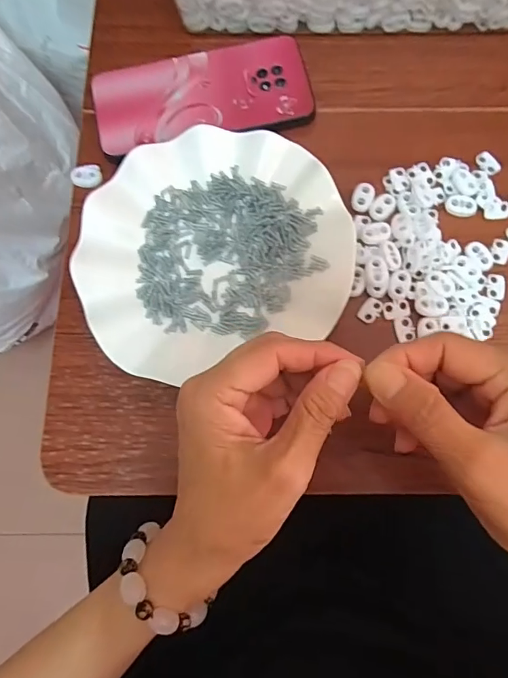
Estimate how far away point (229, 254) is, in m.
0.32
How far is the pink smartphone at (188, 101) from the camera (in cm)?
35.8
